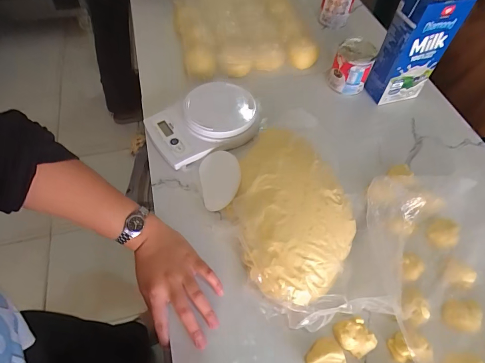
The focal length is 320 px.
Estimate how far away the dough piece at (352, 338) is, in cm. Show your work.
Edges: (339, 321), (365, 355)
Actual size ≈ 5.3 cm
Size in the image = √((365 - 339)² + (355 - 321)²) = 43 px
Distance = focal length · actual size / size in the image = 320 · 5.3 / 43 = 39.4 cm
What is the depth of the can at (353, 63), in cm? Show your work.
Edges: (363, 38), (340, 93)
Actual size ≈ 11.7 cm
Size in the image = √((363 - 340)² + (93 - 38)²) = 60 px
Distance = focal length · actual size / size in the image = 320 · 11.7 / 60 = 62.4 cm
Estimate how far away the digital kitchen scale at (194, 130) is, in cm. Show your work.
Edges: (152, 142), (255, 101)
Actual size ≈ 19.8 cm
Size in the image = √((255 - 152)² + (142 - 101)²) = 111 px
Distance = focal length · actual size / size in the image = 320 · 19.8 / 111 = 57.1 cm
